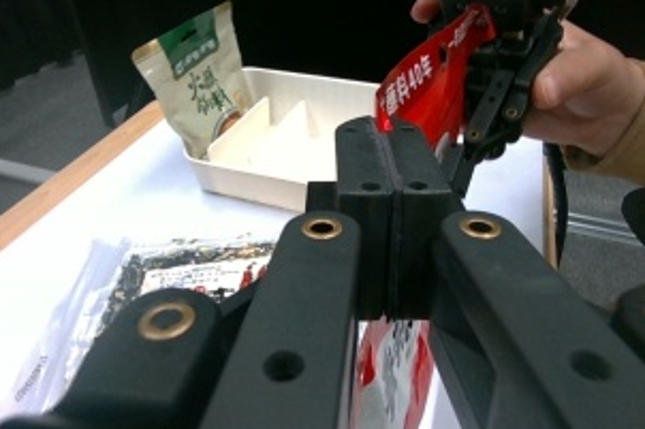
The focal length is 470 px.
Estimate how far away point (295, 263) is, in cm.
7.0
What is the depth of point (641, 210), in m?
0.453
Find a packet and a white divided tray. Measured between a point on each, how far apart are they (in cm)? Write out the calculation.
Packet: at (189, 62), depth: about 47.2 cm
White divided tray: at (272, 152), depth: about 52.4 cm
Offset in the image plane: about 11.8 cm
Depth offset = 52.4 - 47.2 = 5.2 cm
Straight-line distance = sqrt(offset in the image plane^2 + depth offset^2) = sqrt(11.8^2 + 5.2^2) = 12.9 cm
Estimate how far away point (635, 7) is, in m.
0.873
